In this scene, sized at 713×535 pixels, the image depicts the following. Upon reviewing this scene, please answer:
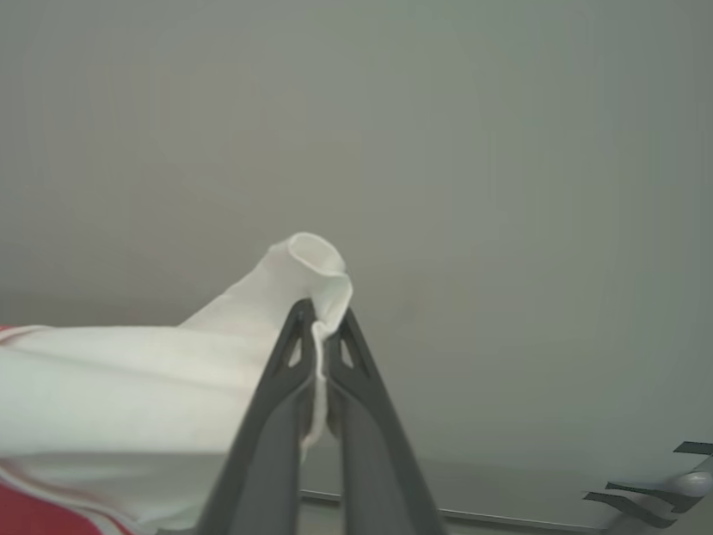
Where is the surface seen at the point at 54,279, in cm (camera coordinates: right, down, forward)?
(-24.0, 1.0, 30.8)

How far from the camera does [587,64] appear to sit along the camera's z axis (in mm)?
220

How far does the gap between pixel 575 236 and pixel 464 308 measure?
3.51 inches

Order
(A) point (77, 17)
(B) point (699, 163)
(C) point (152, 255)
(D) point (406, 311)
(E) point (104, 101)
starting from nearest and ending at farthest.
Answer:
1. (A) point (77, 17)
2. (E) point (104, 101)
3. (B) point (699, 163)
4. (C) point (152, 255)
5. (D) point (406, 311)

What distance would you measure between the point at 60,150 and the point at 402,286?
24.4 cm

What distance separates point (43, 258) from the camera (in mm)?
294

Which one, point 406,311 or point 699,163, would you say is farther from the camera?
point 406,311

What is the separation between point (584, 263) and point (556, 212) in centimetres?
5.1

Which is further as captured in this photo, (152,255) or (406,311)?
(406,311)

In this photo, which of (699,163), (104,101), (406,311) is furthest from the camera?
(406,311)

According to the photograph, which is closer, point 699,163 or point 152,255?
point 699,163

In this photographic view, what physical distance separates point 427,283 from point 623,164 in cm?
13.5

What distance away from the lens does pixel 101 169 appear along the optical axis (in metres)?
0.25

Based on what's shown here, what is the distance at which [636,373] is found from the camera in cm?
38.0

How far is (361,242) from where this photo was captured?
0.29 m

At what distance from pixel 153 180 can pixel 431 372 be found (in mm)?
275

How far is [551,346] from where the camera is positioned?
357 millimetres

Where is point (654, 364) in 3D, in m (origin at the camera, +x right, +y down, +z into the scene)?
(0.244, 0.080, 0.372)

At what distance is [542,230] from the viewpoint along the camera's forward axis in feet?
0.94

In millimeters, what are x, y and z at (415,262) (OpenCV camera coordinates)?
(41, -3, 300)

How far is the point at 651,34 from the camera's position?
0.697 ft

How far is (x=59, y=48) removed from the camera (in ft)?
0.67

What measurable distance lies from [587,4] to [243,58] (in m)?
0.16
